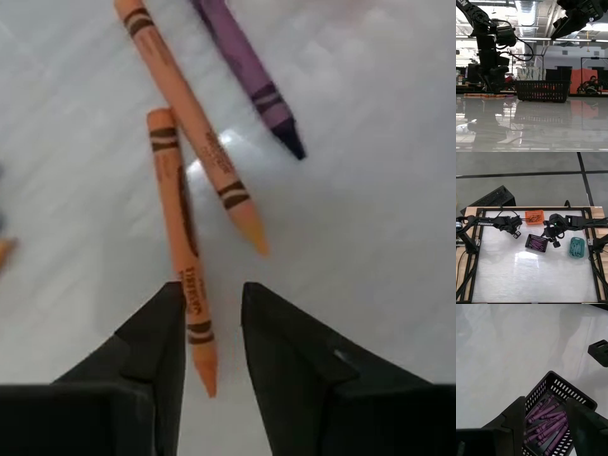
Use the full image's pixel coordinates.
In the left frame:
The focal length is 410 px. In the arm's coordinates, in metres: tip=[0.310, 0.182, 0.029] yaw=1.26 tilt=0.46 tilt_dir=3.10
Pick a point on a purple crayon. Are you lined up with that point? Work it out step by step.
Purple crayon: at (251, 70)
Going straight down, the gripper lands at: (215, 298)
Error right in the picture ≈ 0.012 m
Error up in the picture ≈ 0.068 m
Picture right, in the arm's axes = (cos(yaw), sin(yaw)) = (cos(1.26), sin(1.26)) = (0.306, 0.952)
Picture up, in the arm's axes = (-sin(yaw), cos(yaw)) = (-0.952, 0.306)
Move = error right × picture right + error up × picture up = 0.012 × (0.306, 0.952) + 0.068 × (-0.952, 0.306) = (-0.061, 0.032) m
Target = tip + move = (0.310, 0.182) + (-0.061, 0.032) = (0.249, 0.214) m
Length of the move = √((-0.061)² + 0.032²) = 0.069 m
Lined up (within 0.02 m)? 0.069 ≥ 0.02, so no
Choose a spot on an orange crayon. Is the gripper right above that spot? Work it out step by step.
Orange crayon: at (181, 241)
Going straight down, the gripper lands at: (215, 298)
Error right in the picture ≈ -0.010 m
Error up in the picture ≈ 0.018 m
Picture right, in the arm's axes = (cos(yaw), sin(yaw)) = (cos(1.26), sin(1.26)) = (0.306, 0.952)
Picture up, in the arm's axes = (-sin(yaw), cos(yaw)) = (-0.952, 0.306)
Move = error right × picture right + error up × picture up = -0.010 × (0.306, 0.952) + 0.018 × (-0.952, 0.306) = (-0.020, -0.004) m
Target = tip + move = (0.310, 0.182) + (-0.020, -0.004) = (0.290, 0.178) m
Length of the move = √((-0.020)² + (-0.004)²) = 0.02040 m
Lined up (within 0.02 m)? 0.02040 ≥ 0.02, so no
